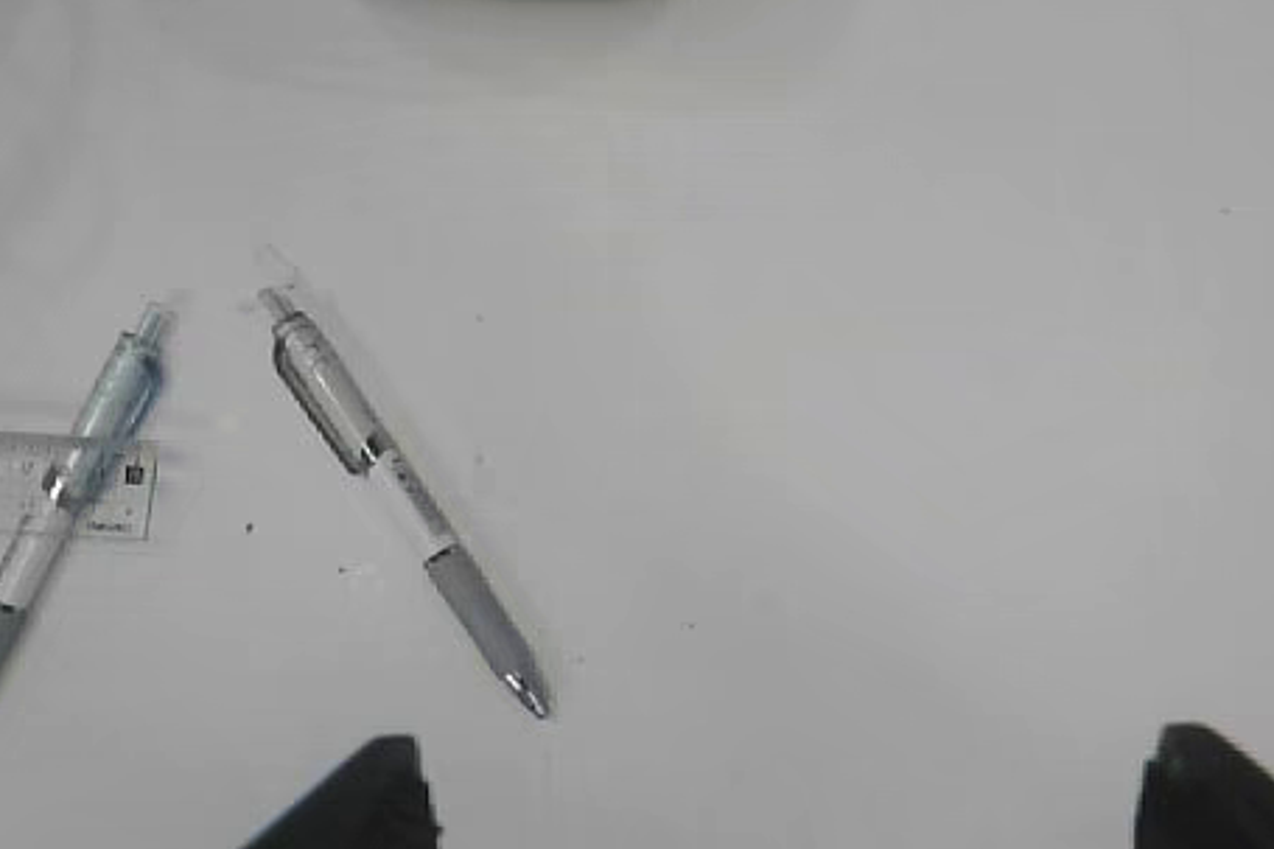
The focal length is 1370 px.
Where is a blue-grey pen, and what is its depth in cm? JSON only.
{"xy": [124, 393], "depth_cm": 40.6}
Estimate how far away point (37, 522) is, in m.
0.399
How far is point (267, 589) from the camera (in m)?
0.400
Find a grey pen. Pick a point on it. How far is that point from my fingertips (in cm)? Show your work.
Where the fingertips would meet: pixel (778, 770), depth ≈ 12.1 cm
Grey pen: pixel (312, 368), depth ≈ 40.1 cm
Ahead = object depth − fingertip depth = 40.1 − 12.1 = 28.0 cm
Right of the fingertips ≈ -13.8 cm
Down from the fingertips ≈ -5.8 cm
Distance = √(ahead² + right² + down²) = √(28.0² + (-13.8)² + (-5.8)²) = 31.8 cm
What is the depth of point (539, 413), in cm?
40.9
